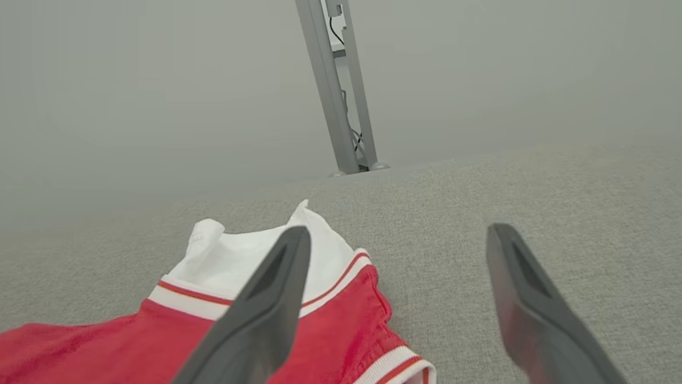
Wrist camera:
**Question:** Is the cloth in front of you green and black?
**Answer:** No, it's red and white.

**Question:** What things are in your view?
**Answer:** A garment, a grey metal frame with cables, a grey textured surface, and gripper fingers.

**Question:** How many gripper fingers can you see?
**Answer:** I can see two gripper fingers.

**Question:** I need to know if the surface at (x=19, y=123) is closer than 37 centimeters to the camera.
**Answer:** nope

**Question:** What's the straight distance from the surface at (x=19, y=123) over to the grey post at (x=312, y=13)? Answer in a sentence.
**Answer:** I get 50.4 centimeters.

